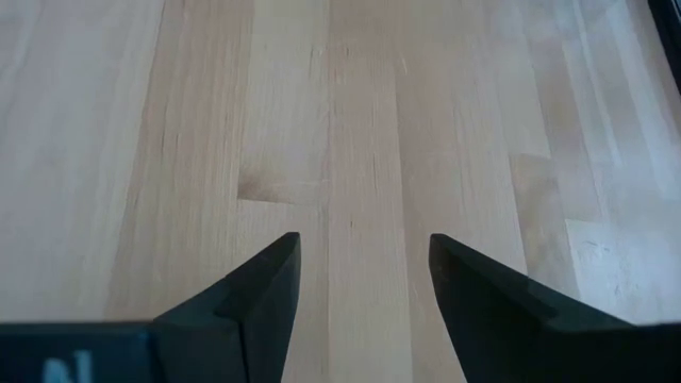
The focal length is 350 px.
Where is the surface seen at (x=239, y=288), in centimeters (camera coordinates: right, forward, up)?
(-1.9, 6.6, -1.8)

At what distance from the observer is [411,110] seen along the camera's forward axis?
0.751 feet

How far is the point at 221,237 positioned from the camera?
0.535 ft

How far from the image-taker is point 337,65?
216 millimetres

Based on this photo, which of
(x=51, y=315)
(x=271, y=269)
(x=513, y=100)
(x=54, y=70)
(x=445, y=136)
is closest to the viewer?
(x=271, y=269)

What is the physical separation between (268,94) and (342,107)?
0.145 feet

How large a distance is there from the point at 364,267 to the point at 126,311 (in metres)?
0.111

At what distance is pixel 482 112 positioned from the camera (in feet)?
0.838

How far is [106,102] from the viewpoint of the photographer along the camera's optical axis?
0.525ft

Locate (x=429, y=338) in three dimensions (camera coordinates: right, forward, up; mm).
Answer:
(49, 188, -80)

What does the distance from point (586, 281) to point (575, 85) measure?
0.177m

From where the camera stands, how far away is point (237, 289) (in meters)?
0.066

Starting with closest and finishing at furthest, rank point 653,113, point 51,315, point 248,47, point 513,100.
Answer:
1. point 51,315
2. point 248,47
3. point 513,100
4. point 653,113

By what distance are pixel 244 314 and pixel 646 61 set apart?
0.506 m

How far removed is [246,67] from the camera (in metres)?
0.192

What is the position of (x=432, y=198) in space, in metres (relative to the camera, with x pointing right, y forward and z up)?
(0.058, 0.216, -0.004)

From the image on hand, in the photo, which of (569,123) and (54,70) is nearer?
(54,70)

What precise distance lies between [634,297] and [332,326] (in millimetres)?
248

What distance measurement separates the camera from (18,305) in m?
0.129

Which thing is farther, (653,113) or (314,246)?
(653,113)

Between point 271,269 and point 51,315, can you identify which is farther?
point 51,315

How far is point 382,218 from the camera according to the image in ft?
0.650

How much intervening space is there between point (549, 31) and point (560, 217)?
18.4 cm
